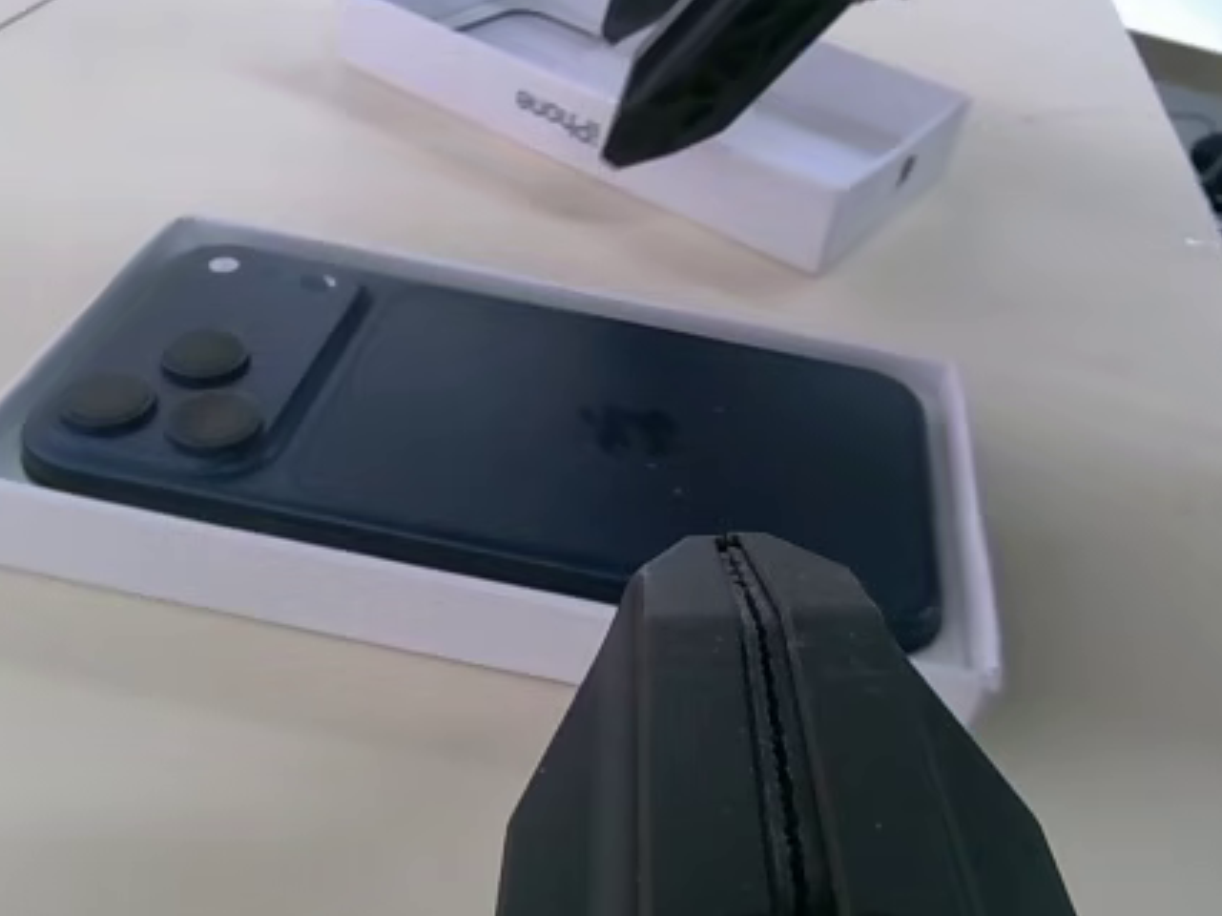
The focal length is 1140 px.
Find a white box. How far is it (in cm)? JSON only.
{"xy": [854, 110], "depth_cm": 37.5}
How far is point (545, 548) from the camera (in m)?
0.174
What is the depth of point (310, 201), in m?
0.300
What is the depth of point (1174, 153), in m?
0.415
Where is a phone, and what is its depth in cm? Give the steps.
Location: (281, 396)
Edge pixels: (82, 352), (932, 526)
Apparent size = √((932 - 82)² + (526 - 352)²) = 868 px
Actual size ≈ 14.8 cm
Distance = focal length × actual size / apparent size = 1140 × 14.8 / 868 = 19.4 cm
